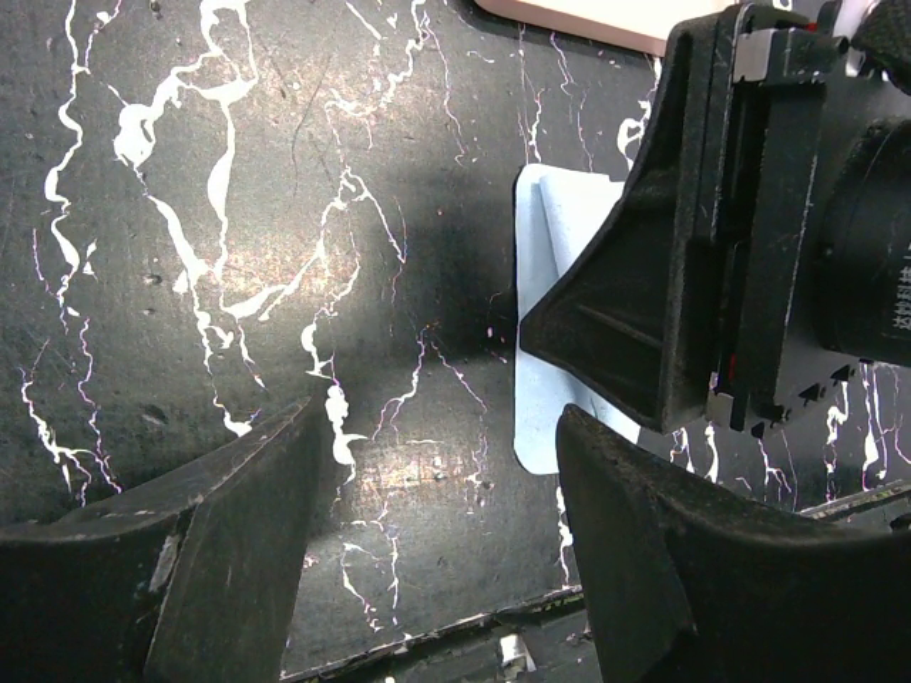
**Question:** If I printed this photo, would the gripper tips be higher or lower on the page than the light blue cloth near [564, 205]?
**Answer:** Lower

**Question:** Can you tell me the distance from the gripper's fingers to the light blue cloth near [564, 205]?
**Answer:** Around 0.142 metres

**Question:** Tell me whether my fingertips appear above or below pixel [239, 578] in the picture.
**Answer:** Above

